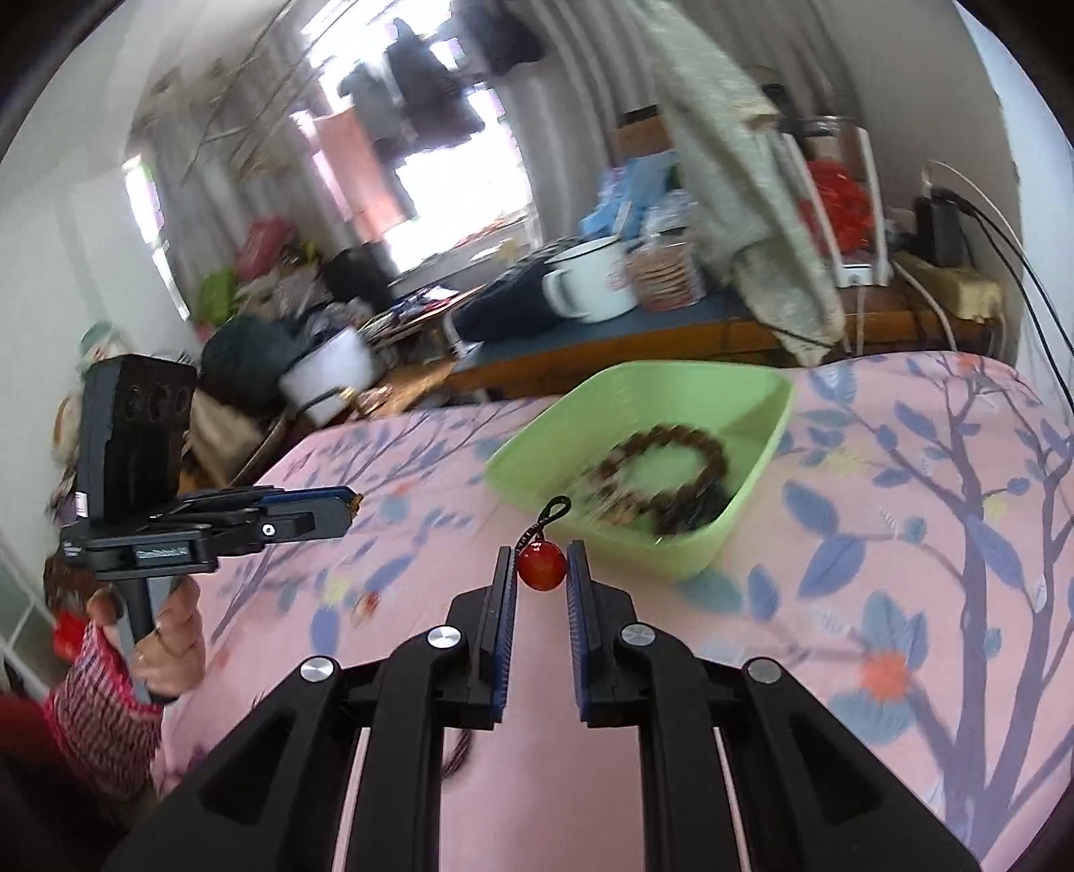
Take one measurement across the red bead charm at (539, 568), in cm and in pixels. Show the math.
Actual size ~ 1.5 cm
Edge pixels: (528, 586), (555, 545)
Size in the image = sqrt((555 - 528)**2 + (586 - 545)**2) = 49 px
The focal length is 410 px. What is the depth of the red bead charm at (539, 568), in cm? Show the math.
Depth = focal length * actual size / size in the image = 410 * 1.5 / 49 = 12.6 cm
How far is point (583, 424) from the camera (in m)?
0.331
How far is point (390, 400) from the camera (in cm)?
159.0
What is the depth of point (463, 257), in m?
1.876
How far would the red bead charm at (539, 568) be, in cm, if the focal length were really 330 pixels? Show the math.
Depth = focal length * actual size / size in the image = 330 * 1.5 / 49 = 10.1 cm
